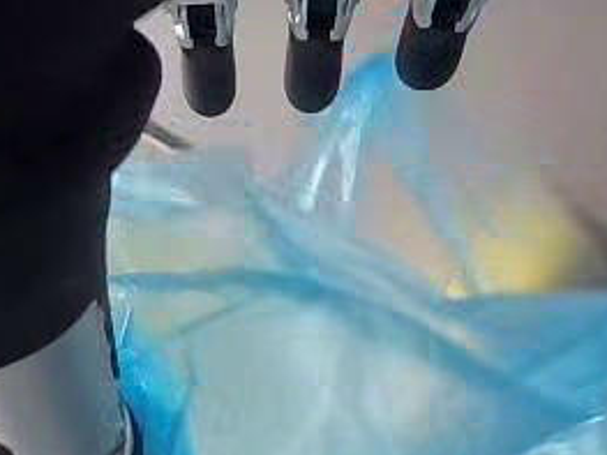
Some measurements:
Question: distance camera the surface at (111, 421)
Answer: 0.108 meters.

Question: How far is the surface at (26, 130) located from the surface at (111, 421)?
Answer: 0.064 meters.

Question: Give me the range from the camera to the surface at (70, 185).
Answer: 0.066 meters.

